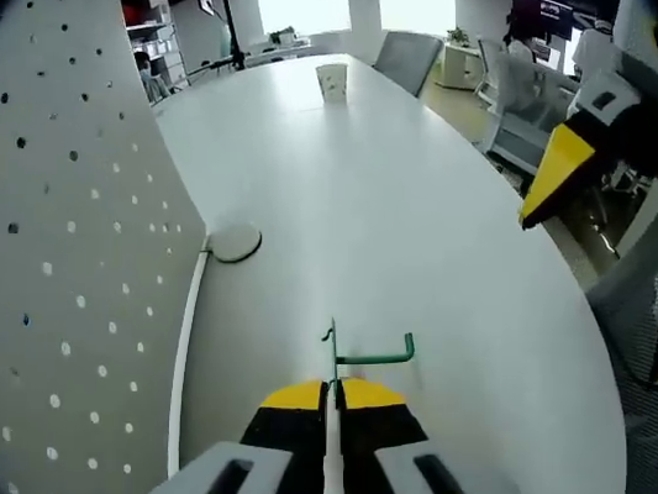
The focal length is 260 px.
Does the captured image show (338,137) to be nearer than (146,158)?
No

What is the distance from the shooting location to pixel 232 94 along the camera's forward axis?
2.433 feet

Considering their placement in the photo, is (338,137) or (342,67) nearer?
(338,137)

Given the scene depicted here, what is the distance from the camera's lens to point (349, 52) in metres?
3.97

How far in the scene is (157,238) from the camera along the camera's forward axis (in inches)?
6.21

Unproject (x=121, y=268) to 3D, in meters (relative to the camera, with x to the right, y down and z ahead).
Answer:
(-0.120, 0.011, 0.116)

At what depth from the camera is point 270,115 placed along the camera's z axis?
1.611 ft

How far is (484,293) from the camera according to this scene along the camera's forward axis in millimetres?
177

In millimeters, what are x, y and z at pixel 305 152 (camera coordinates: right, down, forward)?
(-33, -132, 350)

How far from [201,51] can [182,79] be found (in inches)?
31.83

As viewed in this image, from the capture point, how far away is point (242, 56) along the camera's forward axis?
1435 mm

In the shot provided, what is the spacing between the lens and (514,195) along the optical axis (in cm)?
25.4

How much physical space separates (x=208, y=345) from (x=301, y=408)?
0.417 ft

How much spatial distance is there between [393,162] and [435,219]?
0.11m

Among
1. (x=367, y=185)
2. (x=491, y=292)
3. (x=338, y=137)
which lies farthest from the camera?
(x=338, y=137)

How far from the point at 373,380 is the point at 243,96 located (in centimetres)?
81.2

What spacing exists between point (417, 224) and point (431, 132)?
9.02 inches

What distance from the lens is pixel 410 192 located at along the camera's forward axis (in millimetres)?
267

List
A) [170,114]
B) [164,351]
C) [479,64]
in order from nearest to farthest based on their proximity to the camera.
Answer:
[164,351] < [170,114] < [479,64]

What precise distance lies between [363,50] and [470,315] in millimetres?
5428

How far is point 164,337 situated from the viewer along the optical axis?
0.15 metres

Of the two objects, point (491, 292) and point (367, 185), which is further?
point (367, 185)

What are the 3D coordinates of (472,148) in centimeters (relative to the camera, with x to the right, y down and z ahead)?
(21.5, -15.0, 33.2)
